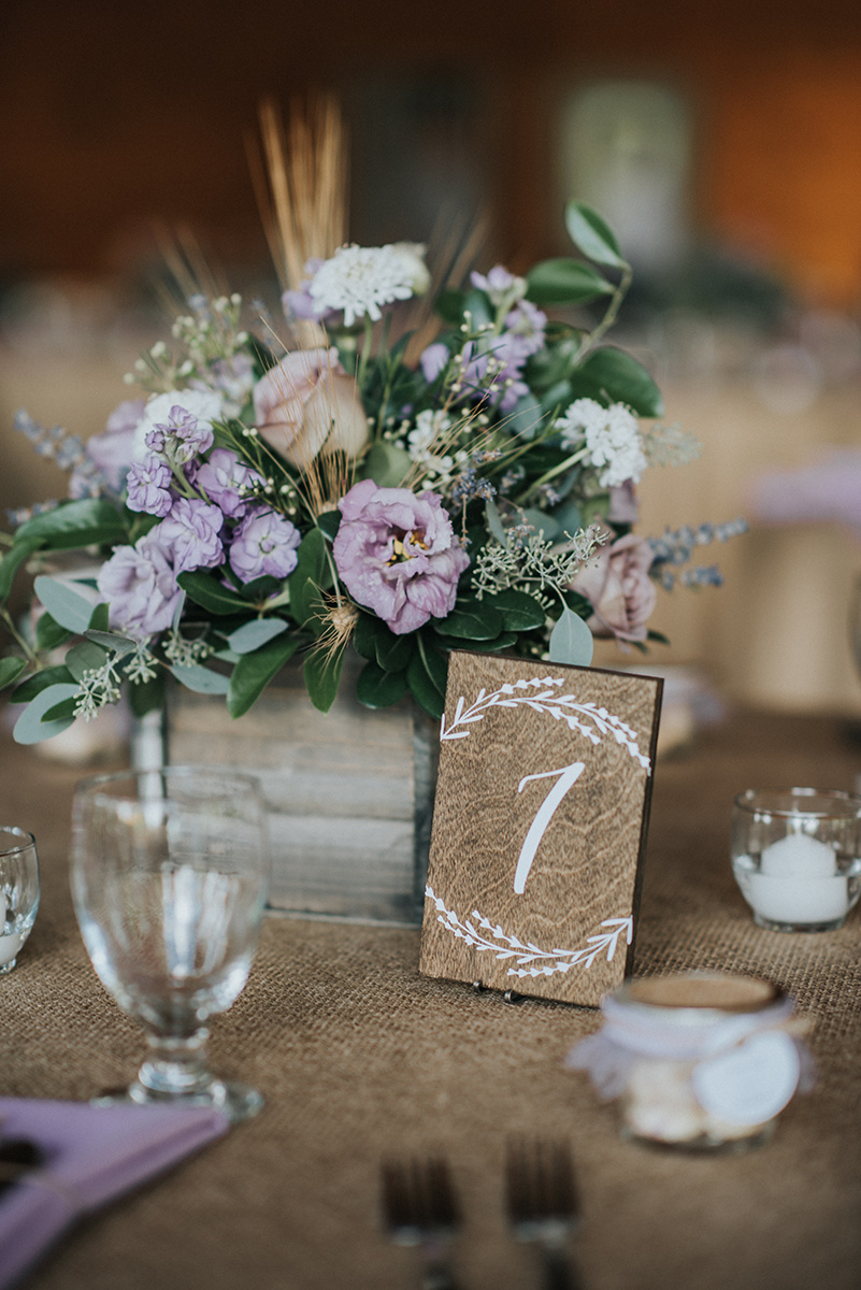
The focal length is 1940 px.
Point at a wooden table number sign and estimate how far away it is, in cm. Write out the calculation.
Pixel: (541, 826)
Edges: (522, 993), (554, 663)
Apparent size = sqrt((554 - 522)^2 + (993 - 663)^2) = 332 px
Actual size ≈ 16.6 cm
Depth = focal length * actual size / apparent size = 1940 * 16.6 / 332 = 97.0 cm
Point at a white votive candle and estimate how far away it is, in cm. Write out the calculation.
Pixel: (798, 883)
Edges: (746, 875), (848, 894)
Apparent size = sqrt((848 - 746)^2 + (894 - 875)^2) = 104 px
Actual size ≈ 5.7 cm
Depth = focal length * actual size / apparent size = 1940 * 5.7 / 104 = 106.3 cm
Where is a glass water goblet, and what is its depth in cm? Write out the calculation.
Pixel: (172, 914)
Edges: (161, 769), (187, 1104)
Apparent size = sqrt((187 - 161)^2 + (1104 - 769)^2) = 336 px
Actual size ≈ 14.8 cm
Depth = focal length * actual size / apparent size = 1940 * 14.8 / 336 = 85.5 cm
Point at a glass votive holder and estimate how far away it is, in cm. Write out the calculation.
Pixel: (694, 1059)
Edges: (569, 1057), (808, 1064)
Apparent size = sqrt((808 - 569)^2 + (1064 - 1057)^2) = 239 px
Actual size ≈ 10.2 cm
Depth = focal length * actual size / apparent size = 1940 * 10.2 / 239 = 82.8 cm
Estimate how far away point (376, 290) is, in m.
1.081
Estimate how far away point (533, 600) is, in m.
1.026
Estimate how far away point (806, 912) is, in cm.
107.7
